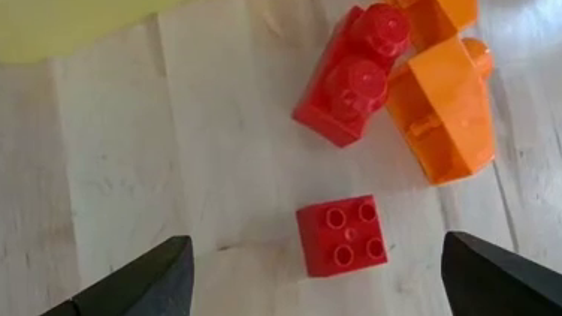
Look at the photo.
left/right distance from the fingertips to the small red brick located at <341, 235> Answer: Right 1.5 centimetres.
Ignoring left-right and up-down, how far ahead of the fingers along the gripper's axis is the small red brick located at <341, 235>? Answer: 9.4 centimetres.
Is the longer red brick located at <353, 77> left or right of the robot hand? Answer: Right.
In the camera's picture, would you move the gripper up or down to point at the longer red brick located at <353, 77>? Answer: Up.
Along the tool's pointing axis, how far past the tip is the longer red brick located at <353, 77>? Answer: 11.6 centimetres.
